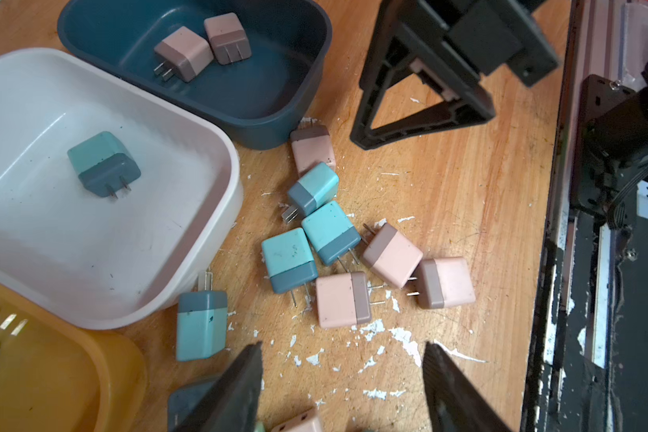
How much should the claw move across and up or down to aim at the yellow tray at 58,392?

224 mm to the left and 130 mm down should do it.

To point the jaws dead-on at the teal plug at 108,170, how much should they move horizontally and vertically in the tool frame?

Translate 213 mm to the left and 6 mm up.

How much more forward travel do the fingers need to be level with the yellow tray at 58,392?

Close to 63 mm.

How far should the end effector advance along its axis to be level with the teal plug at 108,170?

It's 169 mm.

